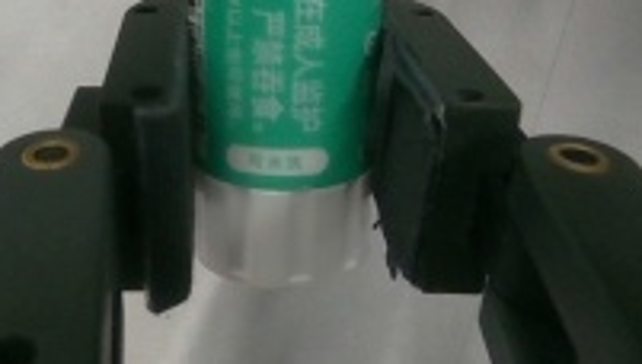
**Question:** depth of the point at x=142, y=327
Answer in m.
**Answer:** The point at x=142, y=327 sits about 0.139 meters away.

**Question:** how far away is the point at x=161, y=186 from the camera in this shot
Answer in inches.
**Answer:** Depth: 3.1 inches.

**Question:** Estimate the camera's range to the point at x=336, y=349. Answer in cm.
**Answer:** Depth: 14.2 centimeters.

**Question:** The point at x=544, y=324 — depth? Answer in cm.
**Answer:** Estimated at 7.9 centimeters.

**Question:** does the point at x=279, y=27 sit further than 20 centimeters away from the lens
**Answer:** No.

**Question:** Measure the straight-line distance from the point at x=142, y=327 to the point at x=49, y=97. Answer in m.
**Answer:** About 0.058 meters apart.

